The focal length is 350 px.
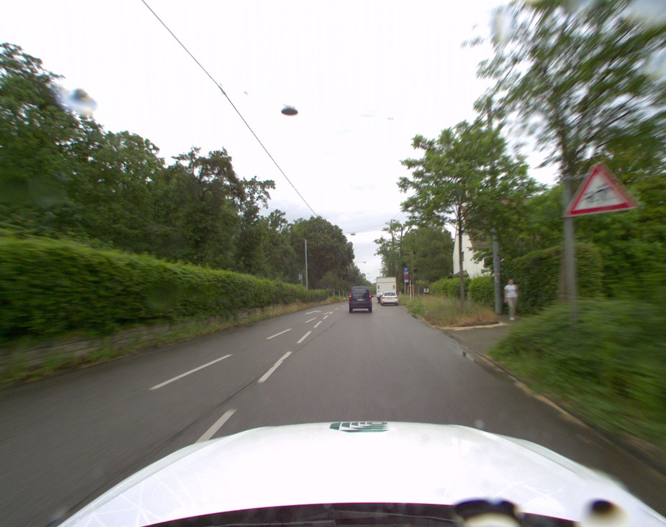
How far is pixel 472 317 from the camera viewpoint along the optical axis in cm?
1316

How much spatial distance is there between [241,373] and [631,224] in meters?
17.8

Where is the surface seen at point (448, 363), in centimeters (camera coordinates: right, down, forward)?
(238, 203, 700)

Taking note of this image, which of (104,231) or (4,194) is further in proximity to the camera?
(104,231)

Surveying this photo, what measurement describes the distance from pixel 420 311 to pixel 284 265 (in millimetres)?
47207

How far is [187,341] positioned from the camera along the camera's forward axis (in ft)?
40.2

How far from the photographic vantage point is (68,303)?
27.3ft

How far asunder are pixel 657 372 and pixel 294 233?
2782 inches

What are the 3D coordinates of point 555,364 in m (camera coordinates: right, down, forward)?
(3.28, 1.47, 4.92)

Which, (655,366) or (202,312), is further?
(202,312)

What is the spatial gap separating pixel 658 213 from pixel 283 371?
1938 cm

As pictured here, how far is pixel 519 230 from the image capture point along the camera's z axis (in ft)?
46.7

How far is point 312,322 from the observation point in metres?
16.9

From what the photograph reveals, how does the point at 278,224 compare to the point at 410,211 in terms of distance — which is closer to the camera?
the point at 410,211

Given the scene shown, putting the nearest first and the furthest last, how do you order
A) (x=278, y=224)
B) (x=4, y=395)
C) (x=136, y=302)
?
(x=4, y=395) < (x=136, y=302) < (x=278, y=224)

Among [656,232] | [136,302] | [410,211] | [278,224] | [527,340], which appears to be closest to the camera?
[527,340]

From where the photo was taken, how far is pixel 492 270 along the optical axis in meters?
19.9

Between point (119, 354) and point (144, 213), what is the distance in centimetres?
1792

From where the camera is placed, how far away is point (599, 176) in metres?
5.11

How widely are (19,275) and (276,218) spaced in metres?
61.4

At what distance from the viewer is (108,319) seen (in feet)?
33.6

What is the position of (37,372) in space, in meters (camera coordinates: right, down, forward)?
(-5.87, 2.16, 7.29)

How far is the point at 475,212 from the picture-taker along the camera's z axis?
15.2 meters
